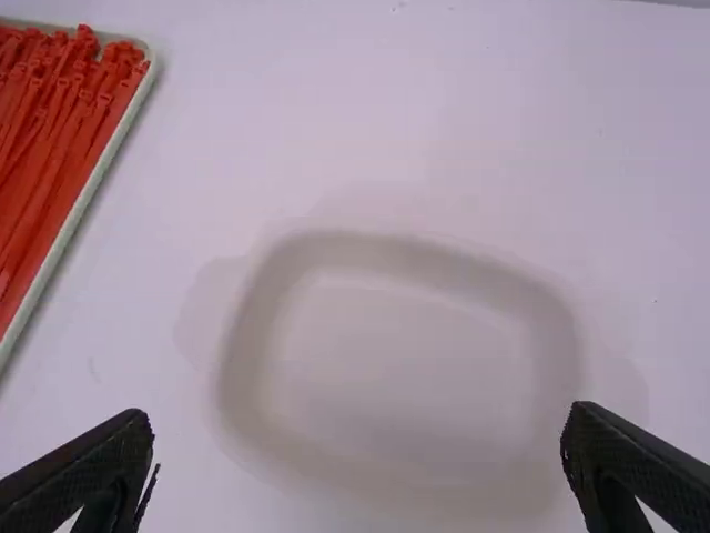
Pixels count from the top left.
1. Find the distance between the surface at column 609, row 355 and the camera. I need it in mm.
About 251 millimetres.
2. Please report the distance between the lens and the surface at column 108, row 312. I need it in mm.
About 280 millimetres.
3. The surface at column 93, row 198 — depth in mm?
About 312 millimetres.
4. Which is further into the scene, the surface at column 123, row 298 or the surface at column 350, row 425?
The surface at column 123, row 298.
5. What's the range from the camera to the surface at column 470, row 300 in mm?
About 263 millimetres.
